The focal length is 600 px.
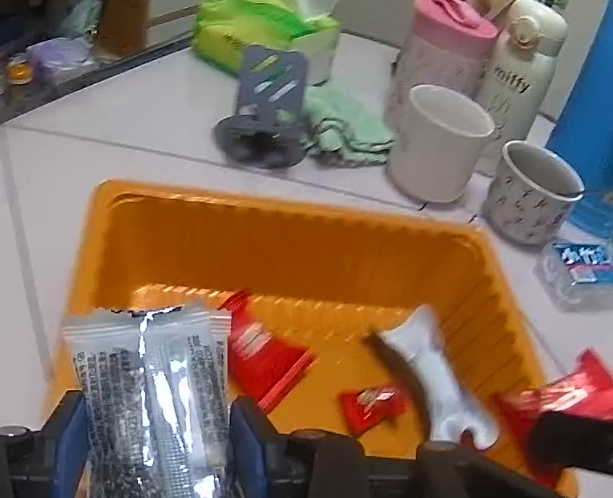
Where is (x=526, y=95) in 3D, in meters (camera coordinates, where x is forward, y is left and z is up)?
(0.558, -0.225, 0.149)

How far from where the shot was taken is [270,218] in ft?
1.259

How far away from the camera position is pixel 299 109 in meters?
0.510

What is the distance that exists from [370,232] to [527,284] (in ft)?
0.641

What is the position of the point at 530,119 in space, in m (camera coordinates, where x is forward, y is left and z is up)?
(0.583, -0.239, 0.131)

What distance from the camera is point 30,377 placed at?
31.6cm

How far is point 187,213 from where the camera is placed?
0.372 m

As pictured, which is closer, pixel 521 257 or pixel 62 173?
pixel 62 173

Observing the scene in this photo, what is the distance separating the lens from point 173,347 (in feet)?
0.502

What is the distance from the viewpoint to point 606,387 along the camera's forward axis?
0.712ft

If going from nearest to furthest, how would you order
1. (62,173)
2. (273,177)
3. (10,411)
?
(10,411) → (62,173) → (273,177)

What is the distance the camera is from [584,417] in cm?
19.4

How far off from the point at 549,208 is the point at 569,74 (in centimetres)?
79.0

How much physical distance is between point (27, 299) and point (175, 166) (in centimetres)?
19.1

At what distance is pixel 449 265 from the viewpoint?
42.3 cm

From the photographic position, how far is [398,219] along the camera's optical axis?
1.342ft

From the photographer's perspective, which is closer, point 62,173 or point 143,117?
point 62,173

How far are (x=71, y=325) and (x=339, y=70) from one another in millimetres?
634

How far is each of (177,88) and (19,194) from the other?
234 millimetres

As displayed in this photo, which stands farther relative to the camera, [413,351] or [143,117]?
[143,117]

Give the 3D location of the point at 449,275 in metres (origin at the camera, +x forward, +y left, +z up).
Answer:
(0.425, -0.105, -0.019)

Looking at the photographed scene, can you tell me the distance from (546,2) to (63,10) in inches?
39.05

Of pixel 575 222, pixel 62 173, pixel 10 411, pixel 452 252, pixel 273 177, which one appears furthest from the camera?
pixel 575 222
